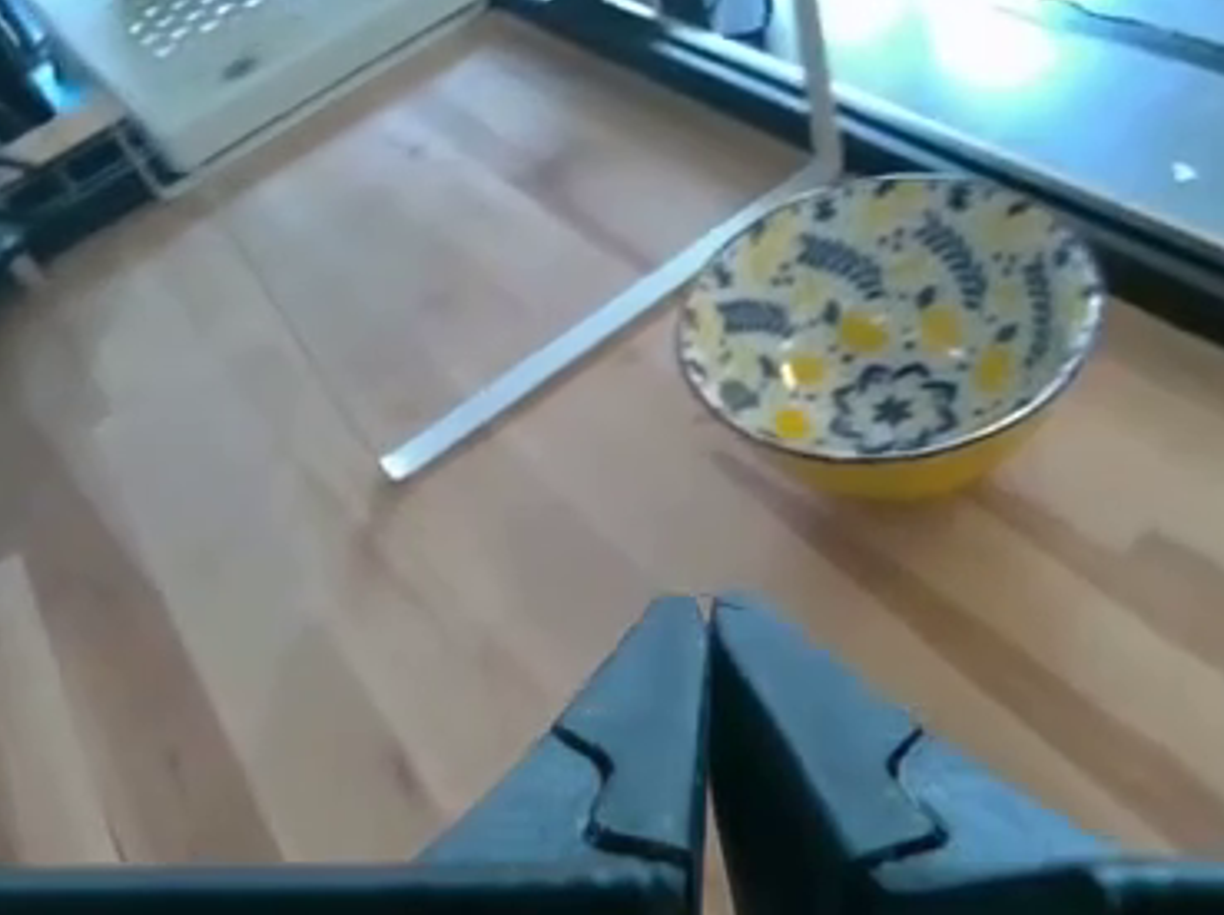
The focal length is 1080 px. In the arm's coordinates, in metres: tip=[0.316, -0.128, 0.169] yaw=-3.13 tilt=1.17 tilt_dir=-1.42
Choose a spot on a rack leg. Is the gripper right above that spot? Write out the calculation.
Rack leg: pixel (615, 316)
Going straight down, the gripper lands: below the picture
Error right in the picture ~ -0.062 m
Error up in the picture ~ 0.277 m
Picture right, in the arm's axes = (cos(yaw), sin(yaw)) = (cos(-3.13), sin(-3.13)) = (-1.000, -0.012)
Picture up, in the arm's axes = (-sin(yaw), cos(yaw)) = (0.012, -1.000)
Move = error right * picture right + error up * picture up = -0.062 * (-1.000, -0.012) + 0.277 * (0.012, -1.000) = (0.065, -0.276) m
Goal = tip + move = (0.316, -0.128) + (0.065, -0.276) = (0.381, -0.404) m
Distance to move = sqrt(0.065**2 + (-0.276)**2) = 0.284 m
Lined up (within 0.02 m)? 0.284 >= 0.02, so no
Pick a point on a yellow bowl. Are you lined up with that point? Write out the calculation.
Yellow bowl: pixel (890, 316)
Going straight down, the gripper lands: below the picture
Error right in the picture ~ 0.038 m
Error up in the picture ~ 0.227 m
Picture right, in the arm's axes = (cos(yaw), sin(yaw)) = (cos(-3.13), sin(-3.13)) = (-1.000, -0.012)
Picture up, in the arm's axes = (-sin(yaw), cos(yaw)) = (0.012, -1.000)
Move = error right * picture right + error up * picture up = 0.038 * (-1.000, -0.012) + 0.227 * (0.012, -1.000) = (-0.035, -0.227) m
Goal = tip + move = (0.316, -0.128) + (-0.035, -0.227) = (0.281, -0.355) m
Distance to move = sqrt((-0.035)**2 + (-0.227)**2) = 0.230 m
Lined up (within 0.02 m)? 0.230 >= 0.02, so no
